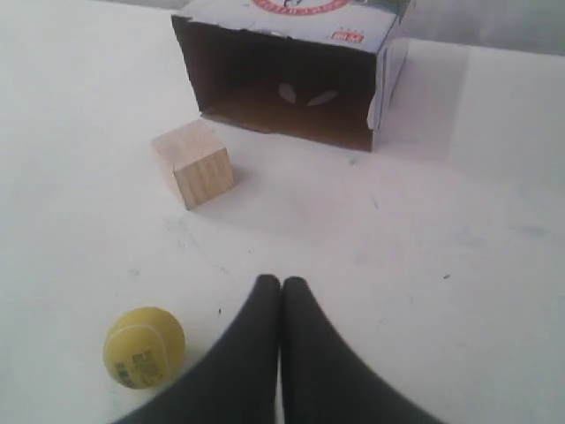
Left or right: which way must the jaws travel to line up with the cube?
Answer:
left
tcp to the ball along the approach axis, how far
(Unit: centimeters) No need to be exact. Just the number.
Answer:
15
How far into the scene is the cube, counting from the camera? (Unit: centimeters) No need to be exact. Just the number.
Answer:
43
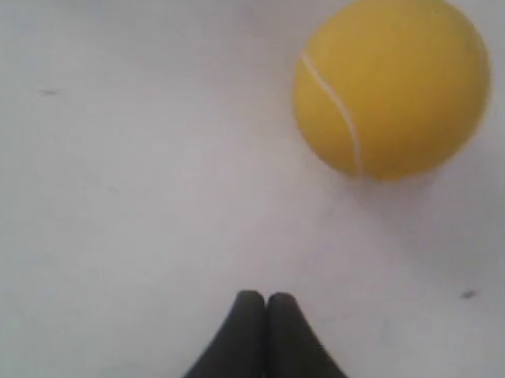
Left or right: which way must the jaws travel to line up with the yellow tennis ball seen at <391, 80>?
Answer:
right
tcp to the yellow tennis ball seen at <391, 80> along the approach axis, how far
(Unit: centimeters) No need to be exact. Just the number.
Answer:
4
